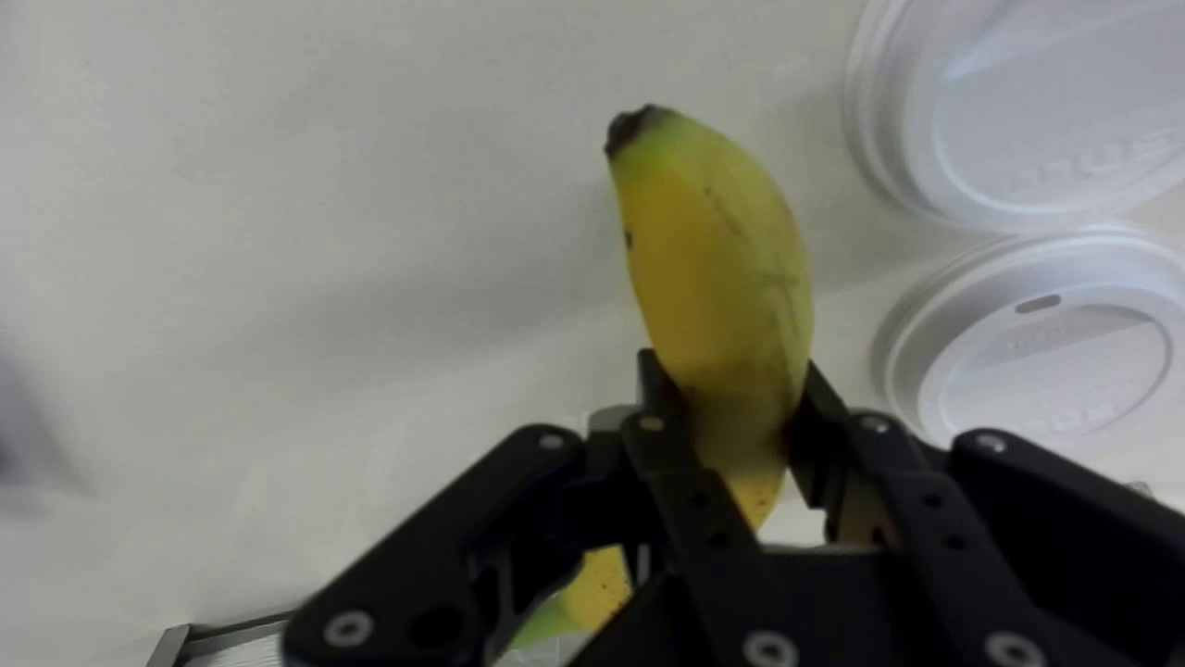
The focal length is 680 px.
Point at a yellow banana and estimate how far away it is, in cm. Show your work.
Position in the image: (712, 260)
Edges: (648, 334), (809, 285)
Size in the image = sqrt((809 - 648)^2 + (334 - 285)^2) = 168 px
Physical size ≈ 3.3 cm
Depth = focal length * physical size / size in the image = 680 * 3.3 / 168 = 13.4 cm
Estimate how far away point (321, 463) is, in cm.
26.8
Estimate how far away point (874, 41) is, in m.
0.154
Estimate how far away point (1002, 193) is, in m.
0.166
